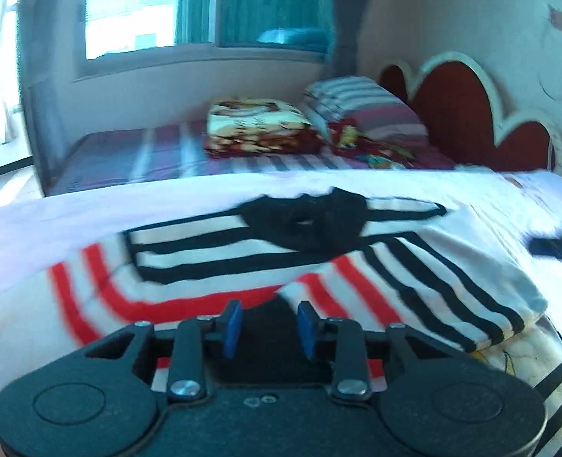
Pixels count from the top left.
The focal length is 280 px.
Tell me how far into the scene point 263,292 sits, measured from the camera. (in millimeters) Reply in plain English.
Measured from the camera, point 263,292 is 218 mm away.

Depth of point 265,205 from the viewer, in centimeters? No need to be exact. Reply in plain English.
Point 265,205 lies at roughly 30 cm from the camera.

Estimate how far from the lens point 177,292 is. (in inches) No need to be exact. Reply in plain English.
The range from the camera to point 177,292 is 8 in.

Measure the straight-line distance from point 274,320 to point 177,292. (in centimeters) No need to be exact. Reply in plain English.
As the crow flies, point 274,320 to point 177,292 is 8 cm.

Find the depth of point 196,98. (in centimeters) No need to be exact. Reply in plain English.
The depth of point 196,98 is 151 cm.

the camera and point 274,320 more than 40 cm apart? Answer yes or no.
no

